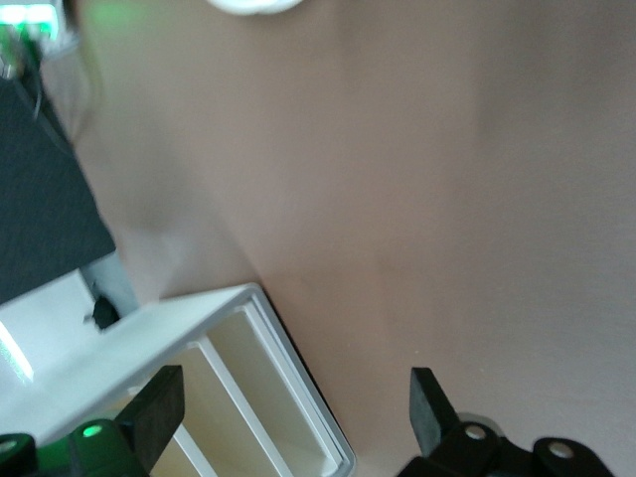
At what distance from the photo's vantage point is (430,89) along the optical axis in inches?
9.03

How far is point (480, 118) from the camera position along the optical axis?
0.719 feet

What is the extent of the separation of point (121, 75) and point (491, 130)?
417 mm

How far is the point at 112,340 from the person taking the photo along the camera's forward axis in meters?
0.518

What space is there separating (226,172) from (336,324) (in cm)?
19.3

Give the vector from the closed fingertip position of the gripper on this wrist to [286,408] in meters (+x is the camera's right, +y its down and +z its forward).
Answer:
(-0.033, 0.149, 0.323)

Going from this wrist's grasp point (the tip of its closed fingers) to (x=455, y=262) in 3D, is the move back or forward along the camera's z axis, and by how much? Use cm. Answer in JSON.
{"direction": "forward", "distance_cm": 10.8}

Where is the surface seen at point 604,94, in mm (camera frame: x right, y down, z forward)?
(133, -70, 180)

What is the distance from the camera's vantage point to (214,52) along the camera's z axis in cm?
33.0

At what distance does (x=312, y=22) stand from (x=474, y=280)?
0.209m

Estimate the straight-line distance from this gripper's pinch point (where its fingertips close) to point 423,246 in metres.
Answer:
0.159

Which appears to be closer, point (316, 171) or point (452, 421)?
point (452, 421)

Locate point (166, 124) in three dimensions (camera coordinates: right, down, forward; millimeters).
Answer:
(-173, -132, 428)

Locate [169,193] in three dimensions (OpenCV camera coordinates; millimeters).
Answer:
(-196, -64, 496)

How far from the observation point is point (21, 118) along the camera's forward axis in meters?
0.679

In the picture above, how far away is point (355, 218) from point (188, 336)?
20.7 centimetres

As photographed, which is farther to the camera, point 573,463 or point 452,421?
point 452,421

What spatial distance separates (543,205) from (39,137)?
2.685 feet

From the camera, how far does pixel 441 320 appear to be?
30.4cm

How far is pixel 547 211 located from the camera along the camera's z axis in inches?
8.61

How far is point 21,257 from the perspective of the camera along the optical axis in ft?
2.314

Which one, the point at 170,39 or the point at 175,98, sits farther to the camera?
the point at 175,98

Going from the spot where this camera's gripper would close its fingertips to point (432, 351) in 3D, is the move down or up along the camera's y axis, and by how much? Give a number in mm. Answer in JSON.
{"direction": "down", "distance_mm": 30}

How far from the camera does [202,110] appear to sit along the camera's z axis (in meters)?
0.377

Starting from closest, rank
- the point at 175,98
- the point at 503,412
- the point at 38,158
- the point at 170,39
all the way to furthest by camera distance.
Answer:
the point at 503,412 → the point at 170,39 → the point at 175,98 → the point at 38,158

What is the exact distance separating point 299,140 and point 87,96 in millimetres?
382

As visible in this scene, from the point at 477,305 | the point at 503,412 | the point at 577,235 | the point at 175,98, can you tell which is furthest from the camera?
the point at 175,98
